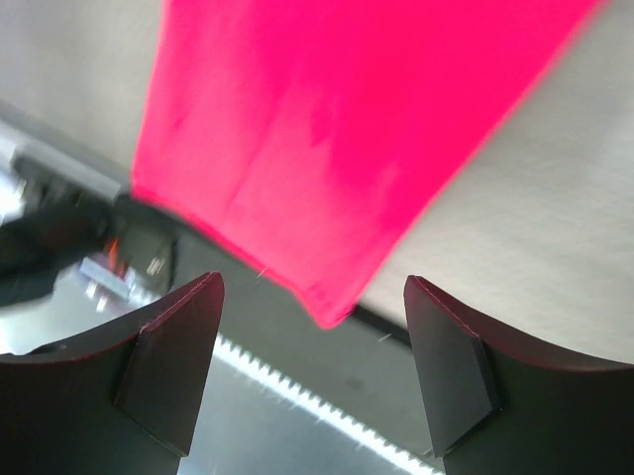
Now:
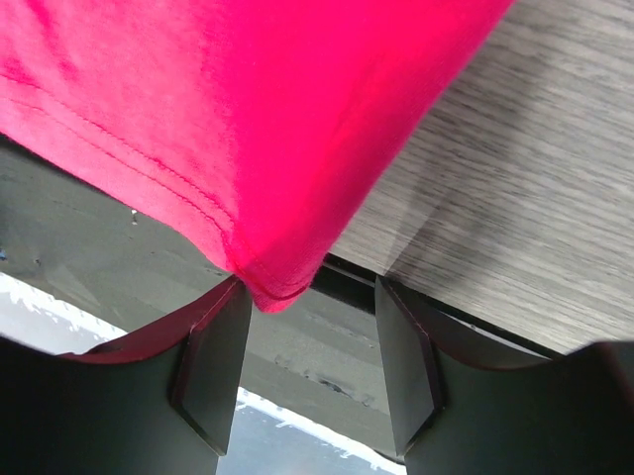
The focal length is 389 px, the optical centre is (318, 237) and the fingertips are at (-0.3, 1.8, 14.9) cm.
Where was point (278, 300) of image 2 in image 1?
[327, 319]
